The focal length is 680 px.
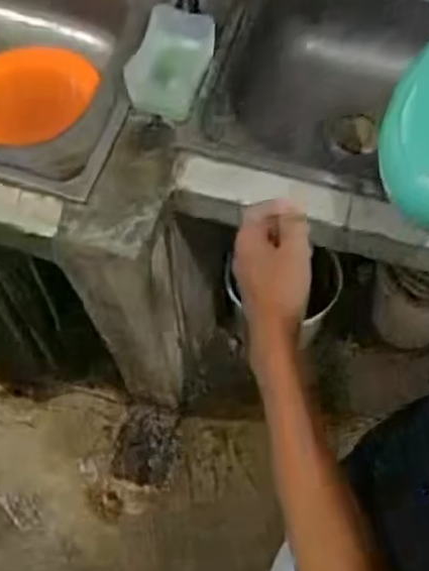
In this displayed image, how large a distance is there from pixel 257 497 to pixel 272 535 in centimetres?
8.7

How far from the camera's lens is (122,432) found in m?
1.48

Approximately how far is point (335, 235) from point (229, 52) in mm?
361

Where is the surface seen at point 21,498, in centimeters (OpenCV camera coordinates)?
(-40.7, 44.9, 139.5)

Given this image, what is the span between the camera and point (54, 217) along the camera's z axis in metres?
0.90

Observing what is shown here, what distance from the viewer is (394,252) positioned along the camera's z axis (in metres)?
0.89

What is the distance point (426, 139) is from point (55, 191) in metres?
0.47

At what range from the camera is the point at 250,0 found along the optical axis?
107.9 cm

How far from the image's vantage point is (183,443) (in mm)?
1468

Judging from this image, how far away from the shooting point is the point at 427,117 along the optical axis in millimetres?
704

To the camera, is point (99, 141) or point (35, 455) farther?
point (35, 455)

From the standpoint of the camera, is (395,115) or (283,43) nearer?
(395,115)

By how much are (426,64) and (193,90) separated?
31.0cm

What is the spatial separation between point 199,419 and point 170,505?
20.0cm

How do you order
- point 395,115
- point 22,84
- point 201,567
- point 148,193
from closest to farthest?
point 395,115, point 148,193, point 22,84, point 201,567

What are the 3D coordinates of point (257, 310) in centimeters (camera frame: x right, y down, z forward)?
(3.6, 2.2, 56.5)

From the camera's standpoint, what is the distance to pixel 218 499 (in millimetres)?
1447

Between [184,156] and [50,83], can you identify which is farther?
[50,83]

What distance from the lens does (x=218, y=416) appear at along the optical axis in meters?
1.49

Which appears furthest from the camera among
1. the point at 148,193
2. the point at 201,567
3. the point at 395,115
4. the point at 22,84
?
the point at 201,567

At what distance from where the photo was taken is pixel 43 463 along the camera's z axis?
4.725 ft

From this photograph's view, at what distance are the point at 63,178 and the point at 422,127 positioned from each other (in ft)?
1.50

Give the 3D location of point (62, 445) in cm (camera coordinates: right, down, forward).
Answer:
(-34.6, 36.4, 151.8)
